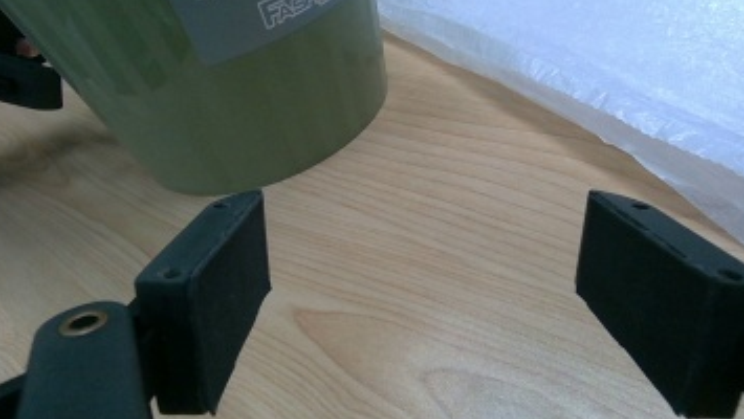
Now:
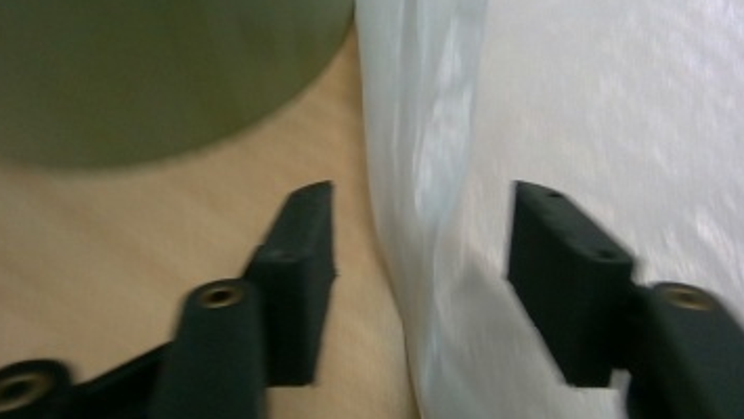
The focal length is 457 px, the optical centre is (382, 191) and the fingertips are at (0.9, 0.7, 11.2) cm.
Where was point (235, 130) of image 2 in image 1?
[326, 155]
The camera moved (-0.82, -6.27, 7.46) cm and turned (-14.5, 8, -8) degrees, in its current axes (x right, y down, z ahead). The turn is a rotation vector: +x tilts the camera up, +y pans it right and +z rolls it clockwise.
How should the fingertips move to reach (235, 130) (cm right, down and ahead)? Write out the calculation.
Same point in image 1: (326, 155)
Lens distortion: small
Corrected for the turn = (326, 155) rotated by (14.5, -8, 8) degrees = (269, 18)
Shift in y = 18 − 130 = -112 px
Pixels from centre = 18 − 191 = -173 px
Depth = (focal length × move down − pixels from centre × move ahead) / shift = (457 × (-6.27) − (-173) × 7.46) / (-112) = (-2865.39 − (-1290.58)) / (-112) = -1574.81 / (-112) = 14.1 cm
Right of the camera = (x − centre x) × depth / focal length = (235 − 382) × 14.1 / 457 = -4.5 cm
Down from the camera = (y − centre y) × depth / focal length = (130 − 191) × 14.1 / 457 = -1.9 cm
From the fingertips = (right, down, depth) − fingertips = (-4.5, -1.9, 14.1) − (0.9, 0.7, 11.2) = (-5.4, -2.6, 2.9) cm
Between the fingers? no
